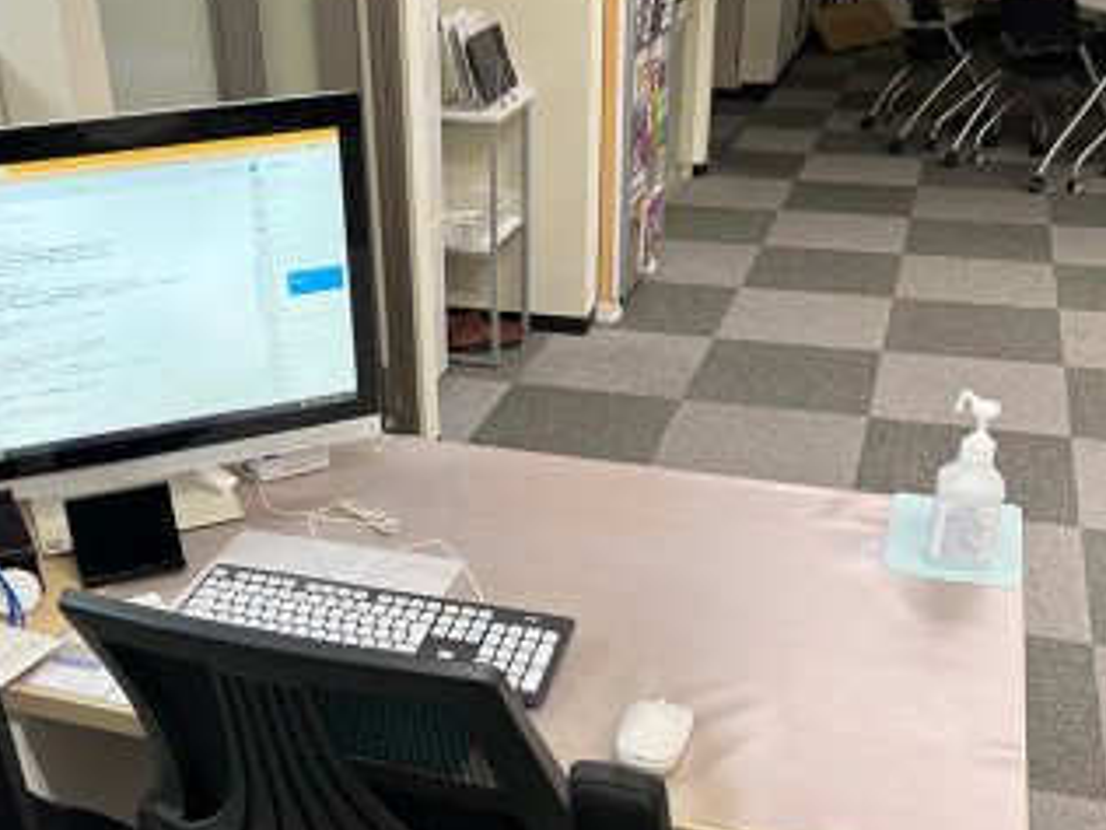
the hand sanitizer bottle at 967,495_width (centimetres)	7
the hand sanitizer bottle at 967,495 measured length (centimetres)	17
